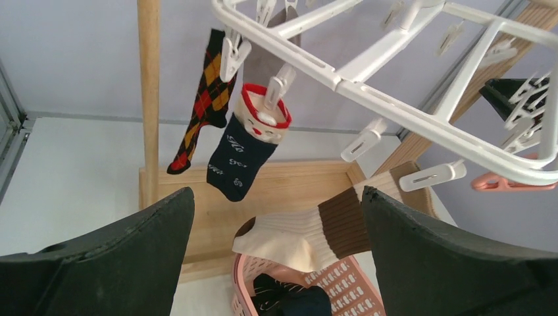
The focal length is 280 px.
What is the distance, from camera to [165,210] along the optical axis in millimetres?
111

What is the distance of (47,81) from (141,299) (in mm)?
745

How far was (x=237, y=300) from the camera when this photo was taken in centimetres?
44.0

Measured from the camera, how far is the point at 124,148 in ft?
2.220

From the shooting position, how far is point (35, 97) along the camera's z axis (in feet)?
2.109

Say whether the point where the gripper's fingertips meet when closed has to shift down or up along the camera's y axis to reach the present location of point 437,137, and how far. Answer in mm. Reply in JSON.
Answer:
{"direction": "up", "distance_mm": 35}

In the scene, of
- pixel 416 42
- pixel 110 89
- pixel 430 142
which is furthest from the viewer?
pixel 416 42

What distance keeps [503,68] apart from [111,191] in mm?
761

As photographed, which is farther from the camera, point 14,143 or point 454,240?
point 14,143

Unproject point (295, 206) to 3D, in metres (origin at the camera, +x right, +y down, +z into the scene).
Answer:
(0.039, 0.119, 0.713)

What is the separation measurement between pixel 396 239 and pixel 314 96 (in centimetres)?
78.5

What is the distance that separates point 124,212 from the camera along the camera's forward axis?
576mm

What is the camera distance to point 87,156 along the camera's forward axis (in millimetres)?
633

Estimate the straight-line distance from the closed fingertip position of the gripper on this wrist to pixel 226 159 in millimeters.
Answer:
291

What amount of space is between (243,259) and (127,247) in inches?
13.73

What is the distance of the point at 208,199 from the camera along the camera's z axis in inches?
25.50

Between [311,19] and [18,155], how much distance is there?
664 mm

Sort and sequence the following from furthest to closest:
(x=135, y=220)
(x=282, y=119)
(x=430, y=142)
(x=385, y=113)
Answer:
(x=430, y=142) > (x=282, y=119) > (x=385, y=113) > (x=135, y=220)

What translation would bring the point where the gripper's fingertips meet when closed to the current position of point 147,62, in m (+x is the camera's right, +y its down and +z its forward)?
(-0.120, -0.106, 0.108)

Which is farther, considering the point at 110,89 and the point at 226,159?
the point at 110,89

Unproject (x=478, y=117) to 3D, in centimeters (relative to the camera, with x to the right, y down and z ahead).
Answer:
(60.9, -12.8, 86.0)

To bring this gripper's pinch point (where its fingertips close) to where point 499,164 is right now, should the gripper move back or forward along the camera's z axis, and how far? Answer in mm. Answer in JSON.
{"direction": "forward", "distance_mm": 63}

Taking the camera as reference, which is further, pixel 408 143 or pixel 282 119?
pixel 408 143

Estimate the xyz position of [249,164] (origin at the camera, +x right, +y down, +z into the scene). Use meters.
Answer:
(-0.045, 0.009, 0.417)

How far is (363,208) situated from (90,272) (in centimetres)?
11.8

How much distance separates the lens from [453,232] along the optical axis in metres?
0.085

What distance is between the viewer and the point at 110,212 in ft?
1.863
